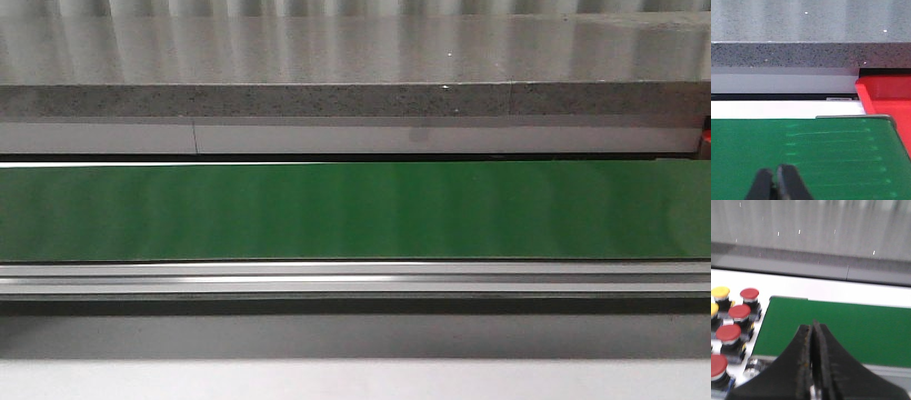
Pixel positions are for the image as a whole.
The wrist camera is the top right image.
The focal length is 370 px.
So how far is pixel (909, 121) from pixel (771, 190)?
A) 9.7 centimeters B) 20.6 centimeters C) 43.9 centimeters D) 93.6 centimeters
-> C
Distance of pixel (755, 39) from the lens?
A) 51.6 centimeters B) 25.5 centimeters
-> A
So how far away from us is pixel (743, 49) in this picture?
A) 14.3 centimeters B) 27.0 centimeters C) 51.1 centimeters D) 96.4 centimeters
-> C
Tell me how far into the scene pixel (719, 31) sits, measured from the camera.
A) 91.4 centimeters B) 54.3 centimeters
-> B
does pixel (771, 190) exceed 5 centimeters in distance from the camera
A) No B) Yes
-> B
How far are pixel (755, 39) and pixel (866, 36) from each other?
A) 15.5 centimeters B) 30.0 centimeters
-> A
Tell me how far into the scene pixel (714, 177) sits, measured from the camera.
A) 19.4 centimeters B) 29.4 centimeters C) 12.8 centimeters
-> B
